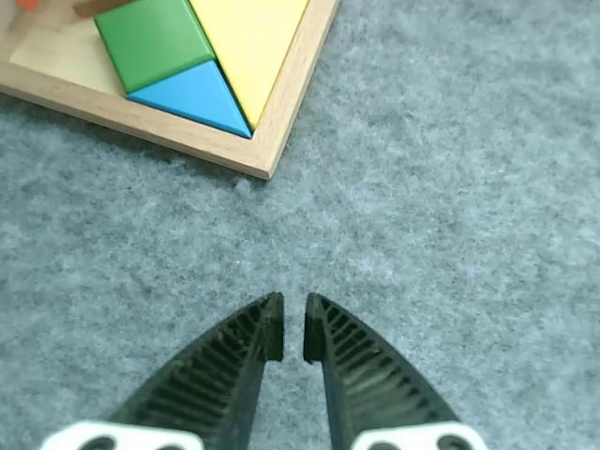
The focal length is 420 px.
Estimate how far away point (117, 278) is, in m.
0.143
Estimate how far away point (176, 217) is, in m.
0.149
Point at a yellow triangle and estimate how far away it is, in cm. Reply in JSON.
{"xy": [250, 33], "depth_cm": 15.8}
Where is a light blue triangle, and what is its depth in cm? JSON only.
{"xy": [197, 94], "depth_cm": 15.0}
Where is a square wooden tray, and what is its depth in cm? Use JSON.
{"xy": [54, 63], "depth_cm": 16.0}
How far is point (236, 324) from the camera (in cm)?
11.0
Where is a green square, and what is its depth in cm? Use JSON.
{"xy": [155, 37], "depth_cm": 15.4}
